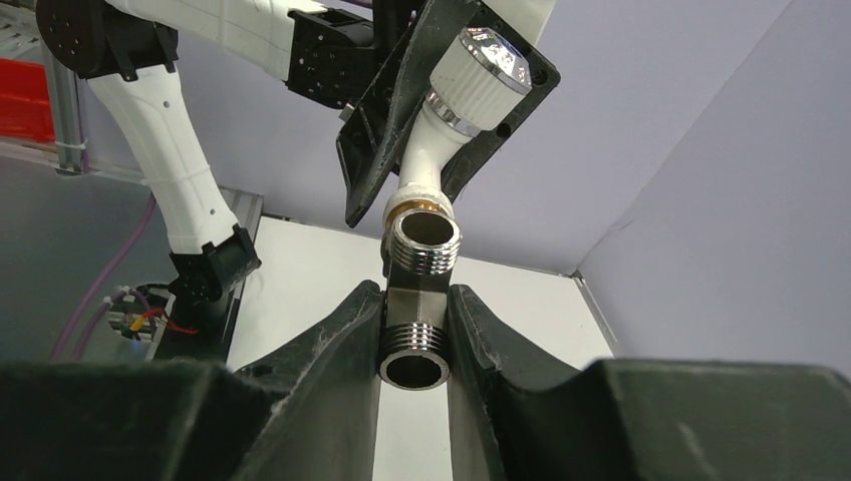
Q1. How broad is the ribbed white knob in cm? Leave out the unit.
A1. 4.1

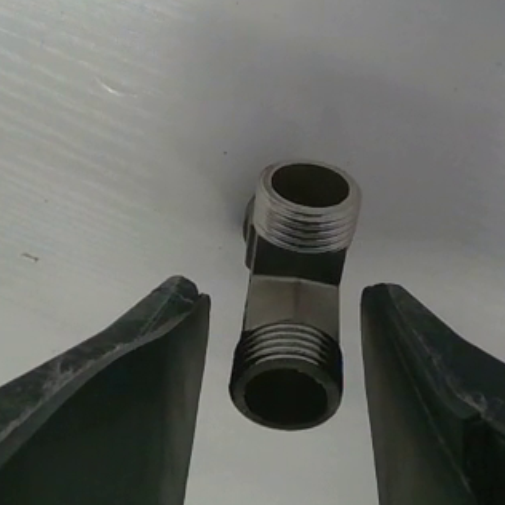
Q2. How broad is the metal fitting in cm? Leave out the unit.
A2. 1.7

